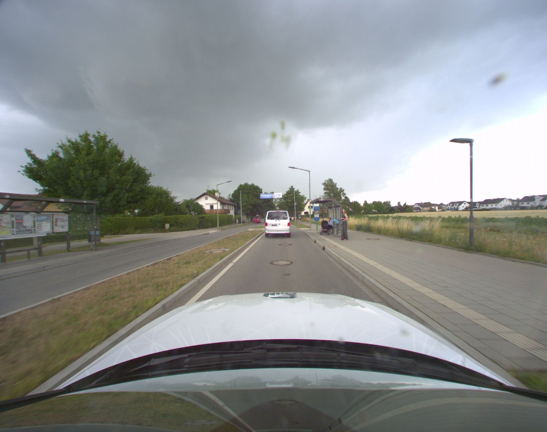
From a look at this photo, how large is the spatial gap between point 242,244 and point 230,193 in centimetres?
6400

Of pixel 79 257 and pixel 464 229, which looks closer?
pixel 79 257

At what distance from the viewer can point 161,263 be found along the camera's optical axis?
22.1 ft

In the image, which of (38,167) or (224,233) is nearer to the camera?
(38,167)

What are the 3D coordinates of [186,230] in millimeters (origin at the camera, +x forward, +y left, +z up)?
(25915, 11531, -2017)

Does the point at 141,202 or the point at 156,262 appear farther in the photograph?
the point at 141,202

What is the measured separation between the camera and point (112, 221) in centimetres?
2571

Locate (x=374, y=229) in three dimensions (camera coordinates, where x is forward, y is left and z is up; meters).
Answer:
(16.47, -7.83, -1.16)

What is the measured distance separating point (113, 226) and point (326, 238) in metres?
27.1

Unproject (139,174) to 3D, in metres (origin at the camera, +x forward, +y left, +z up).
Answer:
(13.88, 9.37, 2.68)

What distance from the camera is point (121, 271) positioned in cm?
624

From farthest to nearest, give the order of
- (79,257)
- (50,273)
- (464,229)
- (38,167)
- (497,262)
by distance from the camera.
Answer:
(464,229) > (38,167) > (79,257) > (50,273) > (497,262)

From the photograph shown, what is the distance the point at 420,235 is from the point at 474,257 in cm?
425

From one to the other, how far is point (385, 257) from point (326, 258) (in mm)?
1889

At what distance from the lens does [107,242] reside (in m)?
15.3

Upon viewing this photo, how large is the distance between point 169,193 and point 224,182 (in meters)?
8.26

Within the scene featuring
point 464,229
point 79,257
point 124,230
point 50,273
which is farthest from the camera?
point 124,230

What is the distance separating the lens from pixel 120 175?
12.5m

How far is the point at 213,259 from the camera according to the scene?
23.0 feet

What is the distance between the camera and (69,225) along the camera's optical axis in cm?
1065

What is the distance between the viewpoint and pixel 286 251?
8864mm

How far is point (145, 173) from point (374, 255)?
15.2 meters

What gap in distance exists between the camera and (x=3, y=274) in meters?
5.99
